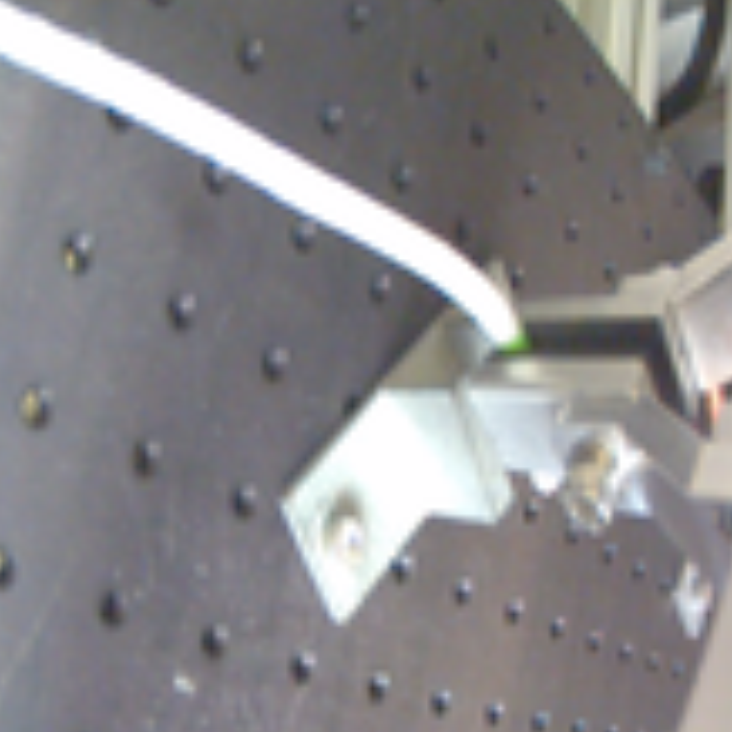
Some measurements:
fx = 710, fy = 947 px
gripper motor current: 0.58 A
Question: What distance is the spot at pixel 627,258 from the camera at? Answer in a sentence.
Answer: The distance between the lens and the spot at pixel 627,258 is 258 millimeters.

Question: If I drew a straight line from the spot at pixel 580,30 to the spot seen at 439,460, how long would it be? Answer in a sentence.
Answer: The distance separating the spot at pixel 580,30 and the spot seen at 439,460 is roughly 147 millimeters.

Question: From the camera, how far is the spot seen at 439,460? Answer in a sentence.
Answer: The distance between the lens and the spot seen at 439,460 is 172 millimeters.

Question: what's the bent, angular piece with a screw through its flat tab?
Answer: a metal bracket

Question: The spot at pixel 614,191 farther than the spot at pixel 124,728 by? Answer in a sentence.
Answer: Depth-wise, the spot at pixel 614,191 exceeds the spot at pixel 124,728 by 122 millimeters.

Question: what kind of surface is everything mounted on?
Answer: a dark board with a grid of holes

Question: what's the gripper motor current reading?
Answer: 0.58 A

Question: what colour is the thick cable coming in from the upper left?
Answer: It's white.

